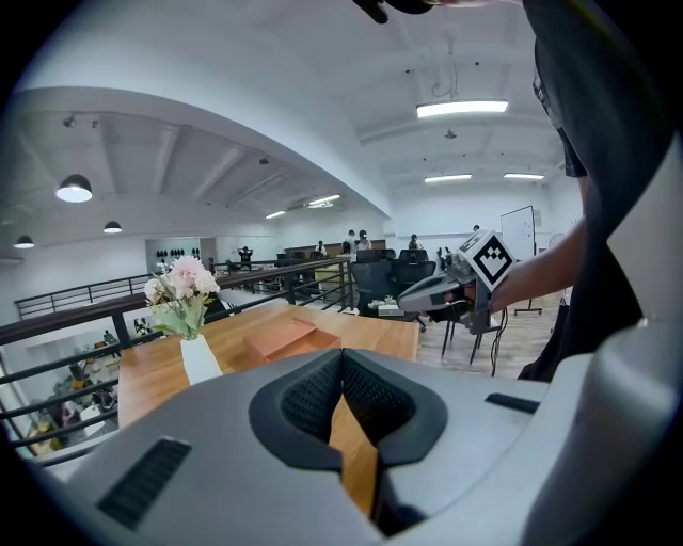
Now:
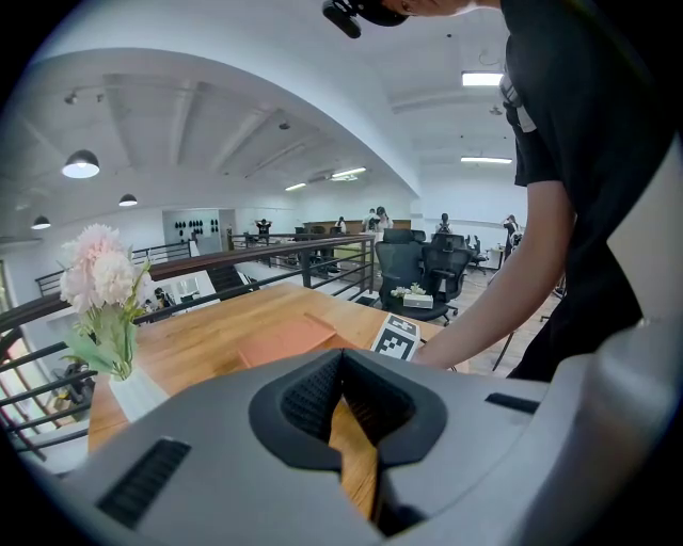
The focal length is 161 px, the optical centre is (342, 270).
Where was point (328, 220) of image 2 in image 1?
[307, 245]
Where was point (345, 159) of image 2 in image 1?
[320, 187]
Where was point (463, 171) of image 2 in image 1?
[428, 190]
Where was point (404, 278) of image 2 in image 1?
[378, 292]
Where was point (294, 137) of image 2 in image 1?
[272, 169]
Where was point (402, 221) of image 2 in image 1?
[378, 241]
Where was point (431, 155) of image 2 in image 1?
[398, 178]
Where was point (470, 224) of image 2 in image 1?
[437, 237]
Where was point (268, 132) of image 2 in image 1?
[248, 165]
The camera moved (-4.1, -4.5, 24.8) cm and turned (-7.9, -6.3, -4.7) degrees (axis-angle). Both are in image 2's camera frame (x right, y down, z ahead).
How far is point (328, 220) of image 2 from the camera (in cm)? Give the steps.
Same point in image 1: (307, 245)
Lens distortion: small
Corrected for the turn = (307, 245) rotated by (7.9, 6.3, 4.7) degrees = (327, 220)
Disparity in x = 327 − 328 = -1 px, too small to triangulate
Estimated depth ≈ 622.6 cm
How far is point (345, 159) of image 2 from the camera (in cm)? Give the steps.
Same point in image 1: (320, 187)
Lens distortion: too large to triangulate
Estimated depth ≈ 469.5 cm
